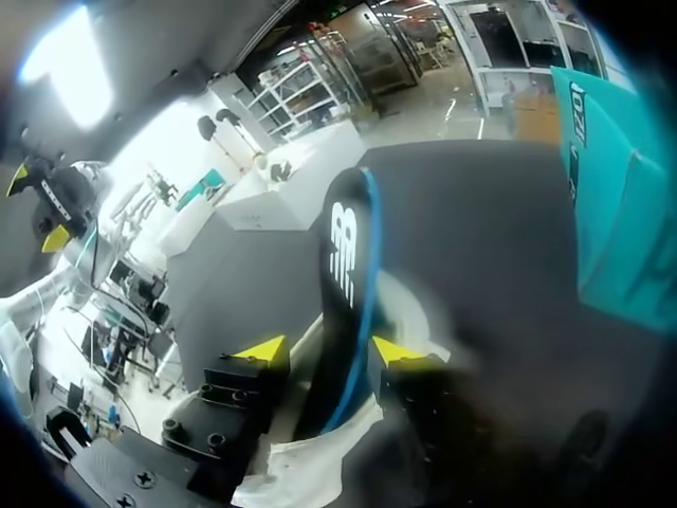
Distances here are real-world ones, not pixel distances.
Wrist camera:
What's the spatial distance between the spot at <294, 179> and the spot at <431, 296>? About 29.7 centimeters.
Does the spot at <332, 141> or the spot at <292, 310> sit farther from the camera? The spot at <332, 141>.
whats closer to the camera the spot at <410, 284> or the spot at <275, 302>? The spot at <410, 284>.
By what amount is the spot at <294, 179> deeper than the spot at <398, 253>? About 10.7 centimeters.
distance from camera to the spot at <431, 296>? About 21.2 centimeters.
